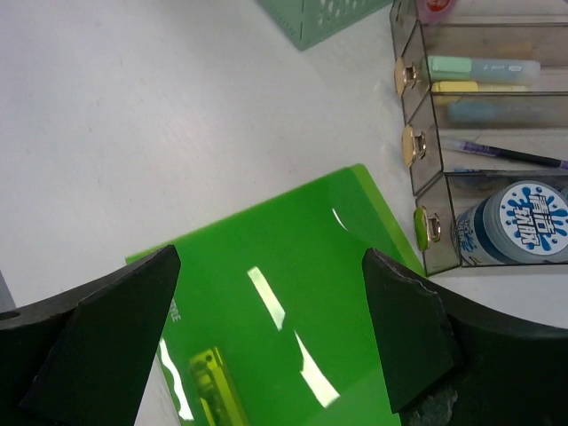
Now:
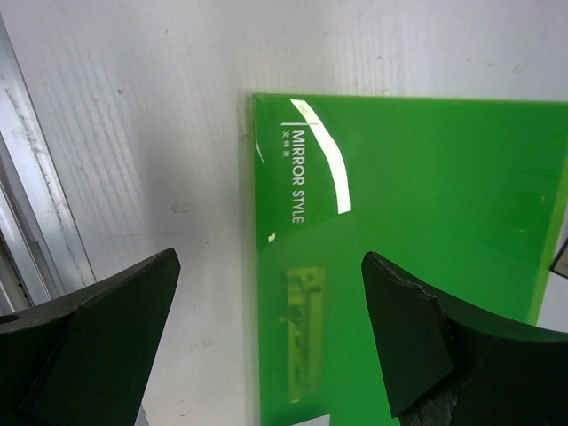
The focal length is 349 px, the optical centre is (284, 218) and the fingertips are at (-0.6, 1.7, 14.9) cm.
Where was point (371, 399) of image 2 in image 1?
out of view
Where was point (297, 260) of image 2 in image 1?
[192, 349]
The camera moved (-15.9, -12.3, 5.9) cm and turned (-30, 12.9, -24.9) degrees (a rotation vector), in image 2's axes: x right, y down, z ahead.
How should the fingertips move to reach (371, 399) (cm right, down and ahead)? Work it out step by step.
Match in image 1: out of view, so can't triangulate
Depth ≈ 26.7 cm
Right of the camera ≈ 6.7 cm
Down from the camera ≈ 14.1 cm
Offset = (right, down, depth) − fingertips = (6.7, 14.1, 26.7) − (-0.6, 1.7, 14.9) = (7.3, 12.4, 11.8) cm
Between the fingers? no
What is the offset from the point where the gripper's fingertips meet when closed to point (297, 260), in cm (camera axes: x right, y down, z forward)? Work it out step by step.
Match in image 1: (192, 349)
Lens distortion: small
Without the rotation = (192, 349) rotated by (30, -12.9, 24.9) degrees = (95, 95)
Disparity in x = 95 − 297 = -202 px
Pixels from centre = 95 − 284 = -189 px
Depth = (focal length × move right − pixels from centre × move ahead) / disparity = (349 × (-15.9) − (-189) × 5.9) / (-202) = (-5549.1 − (-1115.1)) / (-202) = -4434 / (-202) = 22.0 cm
Right of the camera = (x − centre x) × depth / focal length = (297 − 284) × 22.0 / 349 = 0.8 cm
Down from the camera = (y − centre y) × depth / focal length = (260 − 218) × 22.0 / 349 = 2.6 cm
Offset = (right, down, depth) − fingertips = (0.8, 2.6, 22.0) − (-0.6, 1.7, 14.9) = (1.4, 0.9, 7.1) cm
Between the fingers? no
